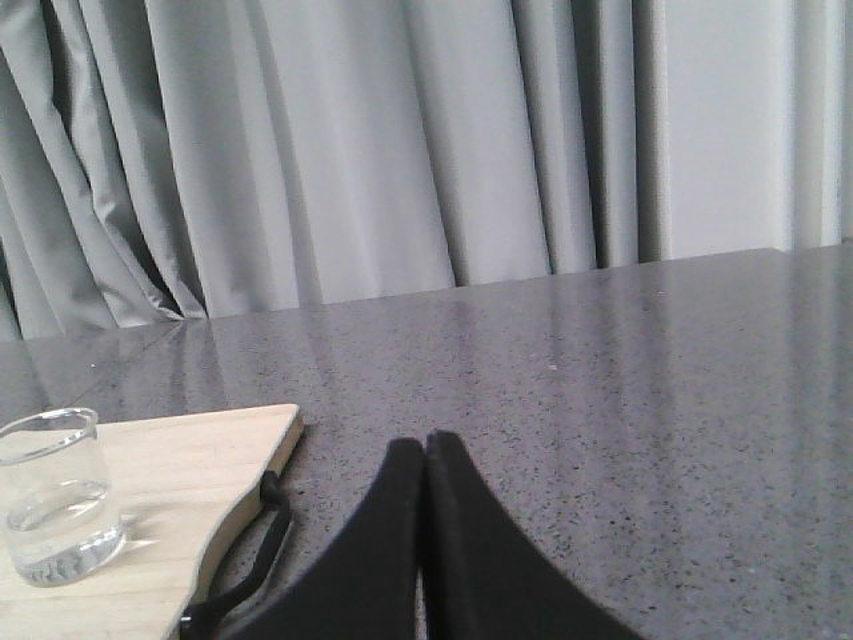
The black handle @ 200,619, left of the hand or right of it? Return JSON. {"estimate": "left"}
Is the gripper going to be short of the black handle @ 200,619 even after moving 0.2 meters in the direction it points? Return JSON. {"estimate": false}
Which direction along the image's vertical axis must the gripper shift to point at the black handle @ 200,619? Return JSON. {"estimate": "down"}
